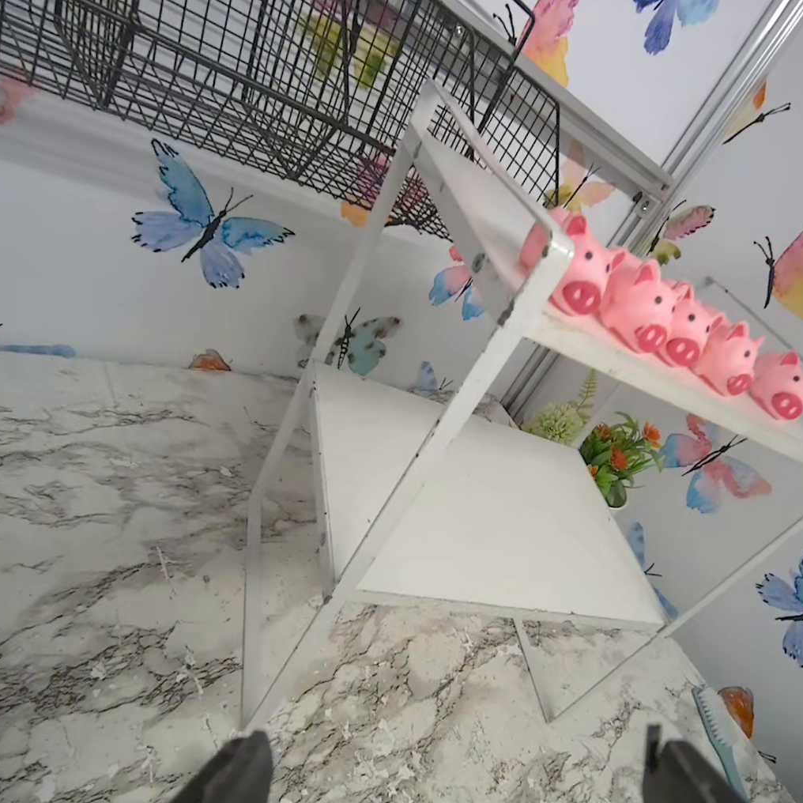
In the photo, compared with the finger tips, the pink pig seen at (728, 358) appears higher.
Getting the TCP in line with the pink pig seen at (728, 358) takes 12.9 centimetres right and 1.4 centimetres up.
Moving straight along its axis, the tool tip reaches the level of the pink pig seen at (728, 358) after 18.1 centimetres.
